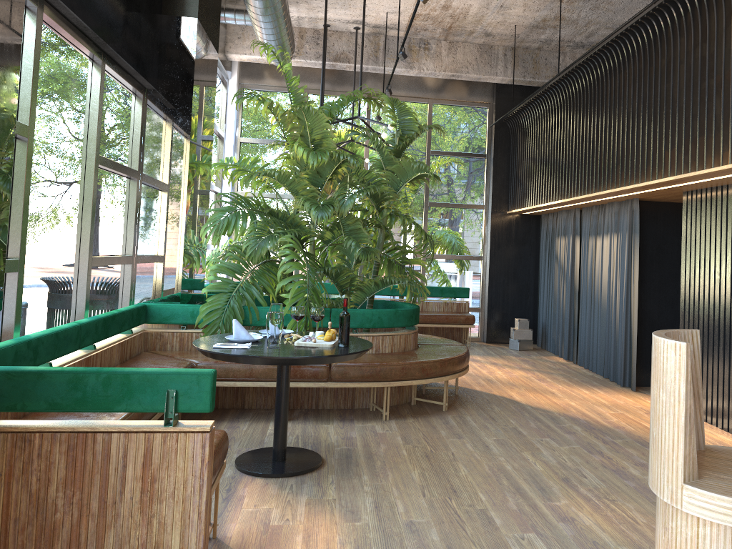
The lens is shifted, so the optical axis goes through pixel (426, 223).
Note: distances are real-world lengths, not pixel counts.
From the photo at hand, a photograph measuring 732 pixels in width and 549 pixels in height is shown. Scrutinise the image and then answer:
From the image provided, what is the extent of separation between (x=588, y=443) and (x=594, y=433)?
11.7 inches

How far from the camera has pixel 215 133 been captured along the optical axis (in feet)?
29.1

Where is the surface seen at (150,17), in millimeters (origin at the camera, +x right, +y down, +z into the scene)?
(-2208, -1647, 5070)

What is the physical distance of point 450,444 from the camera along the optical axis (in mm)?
4490

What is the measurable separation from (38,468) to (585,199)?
5.90 m

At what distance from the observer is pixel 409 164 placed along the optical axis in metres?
6.01

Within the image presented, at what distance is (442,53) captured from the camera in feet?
30.2

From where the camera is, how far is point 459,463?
410 cm

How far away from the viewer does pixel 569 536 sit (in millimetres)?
3088

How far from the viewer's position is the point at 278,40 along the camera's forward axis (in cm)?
669

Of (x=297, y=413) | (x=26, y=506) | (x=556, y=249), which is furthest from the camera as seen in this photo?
(x=556, y=249)

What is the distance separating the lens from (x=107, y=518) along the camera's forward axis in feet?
7.86

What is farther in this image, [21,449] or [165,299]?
[165,299]

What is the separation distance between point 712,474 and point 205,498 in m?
1.82

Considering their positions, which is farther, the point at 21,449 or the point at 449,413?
the point at 449,413

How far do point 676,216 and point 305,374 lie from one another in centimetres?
446

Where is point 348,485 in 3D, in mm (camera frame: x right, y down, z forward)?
(-445, 1499, 3641)

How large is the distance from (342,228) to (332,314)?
1.03m

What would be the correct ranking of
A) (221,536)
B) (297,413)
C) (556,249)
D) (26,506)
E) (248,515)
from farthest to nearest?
1. (556,249)
2. (297,413)
3. (248,515)
4. (221,536)
5. (26,506)

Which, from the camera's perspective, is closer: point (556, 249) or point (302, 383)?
point (302, 383)

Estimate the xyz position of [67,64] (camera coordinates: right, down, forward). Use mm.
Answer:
(-2211, -979, 3906)

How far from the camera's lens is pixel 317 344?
3.86 metres

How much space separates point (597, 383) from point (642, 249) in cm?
155
